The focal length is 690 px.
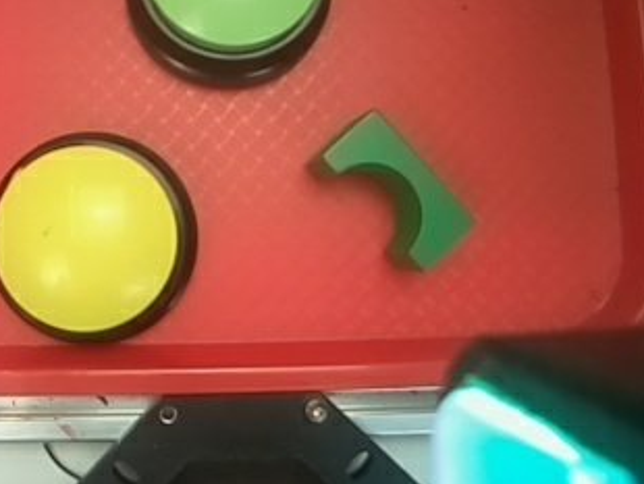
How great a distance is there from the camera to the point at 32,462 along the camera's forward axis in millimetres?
284

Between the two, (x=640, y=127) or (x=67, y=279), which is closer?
(x=67, y=279)

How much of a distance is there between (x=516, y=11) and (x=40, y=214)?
0.23 m

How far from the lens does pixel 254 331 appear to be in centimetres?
29.8

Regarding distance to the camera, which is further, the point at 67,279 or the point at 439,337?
the point at 439,337

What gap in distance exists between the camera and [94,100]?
28.6 centimetres

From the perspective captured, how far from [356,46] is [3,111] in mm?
159

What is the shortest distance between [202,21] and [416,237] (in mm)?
123

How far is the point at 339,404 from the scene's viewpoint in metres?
0.31

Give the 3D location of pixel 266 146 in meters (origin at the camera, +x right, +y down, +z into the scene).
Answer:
(-0.023, -0.042, 0.301)

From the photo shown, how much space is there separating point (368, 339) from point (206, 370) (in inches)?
2.87

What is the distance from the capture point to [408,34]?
31.4cm

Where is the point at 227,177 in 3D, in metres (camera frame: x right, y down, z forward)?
(-0.040, -0.028, 0.297)

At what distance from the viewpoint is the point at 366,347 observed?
30.4 centimetres

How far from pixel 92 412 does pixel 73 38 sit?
0.541ft

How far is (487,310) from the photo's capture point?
0.32 meters

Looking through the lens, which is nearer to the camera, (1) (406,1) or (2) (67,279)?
(2) (67,279)

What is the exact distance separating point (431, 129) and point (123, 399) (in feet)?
0.59

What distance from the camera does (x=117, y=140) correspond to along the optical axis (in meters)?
0.27

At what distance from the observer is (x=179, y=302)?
0.955 ft

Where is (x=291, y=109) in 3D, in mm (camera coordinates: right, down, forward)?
(-12, -58, 303)
